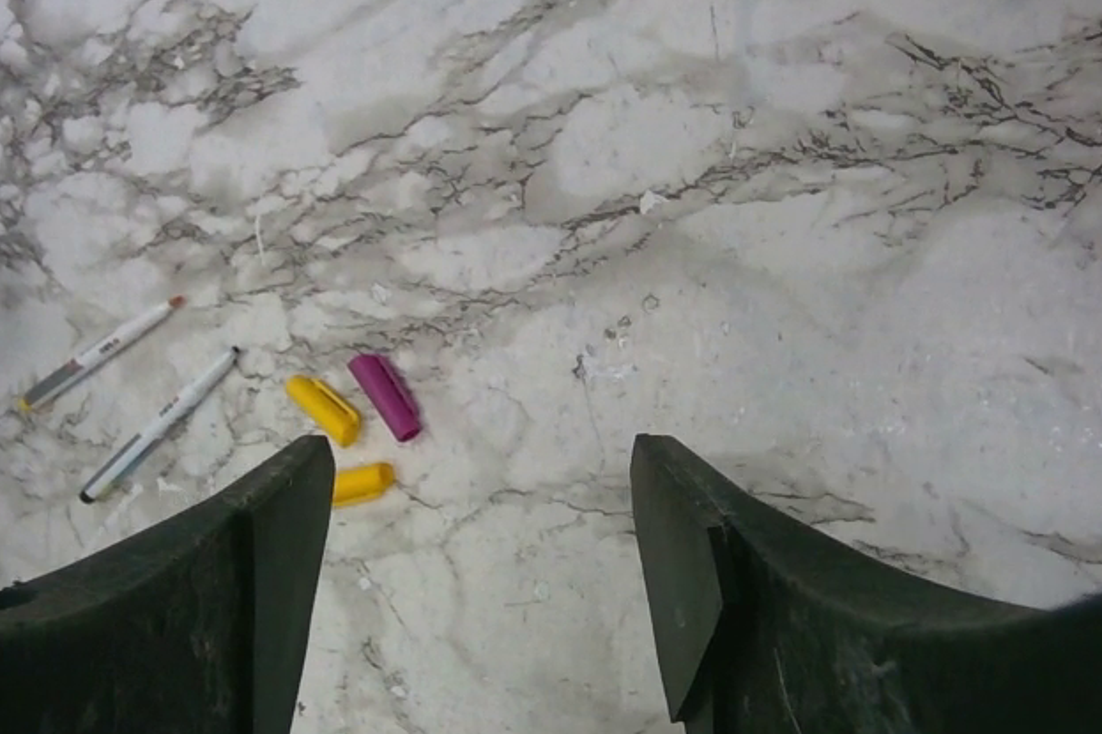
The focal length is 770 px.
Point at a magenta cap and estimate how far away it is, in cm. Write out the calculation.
Position in the image: (374, 375)
Edges: (361, 354), (416, 436)
Size in the image = sqrt((416 - 361)^2 + (436 - 354)^2) = 99 px
True size ≈ 4.2 cm
Distance from the camera = focal length * true size / size in the image = 770 * 4.2 / 99 = 32.7 cm
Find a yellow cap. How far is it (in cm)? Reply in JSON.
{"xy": [333, 412], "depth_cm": 32.8}
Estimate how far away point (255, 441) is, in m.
0.358
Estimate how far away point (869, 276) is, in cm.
24.5
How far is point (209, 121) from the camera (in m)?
0.391
